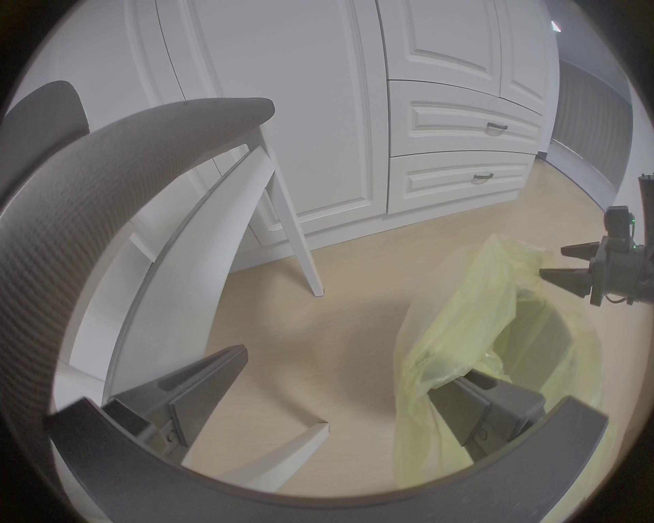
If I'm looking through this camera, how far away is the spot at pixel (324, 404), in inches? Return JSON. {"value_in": 12.3}
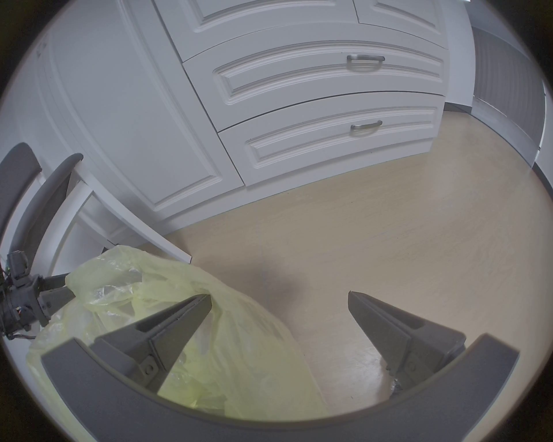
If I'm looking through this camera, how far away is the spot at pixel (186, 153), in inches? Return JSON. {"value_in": 13.3}
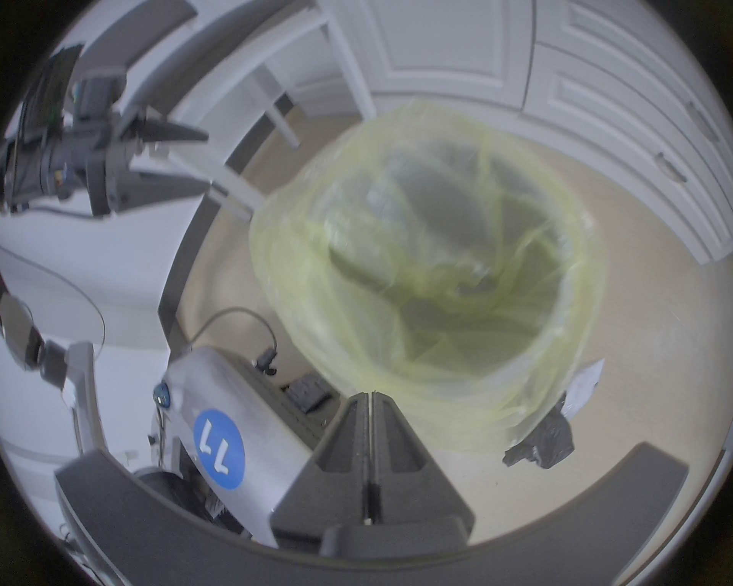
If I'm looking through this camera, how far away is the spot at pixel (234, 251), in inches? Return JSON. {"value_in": 23.7}
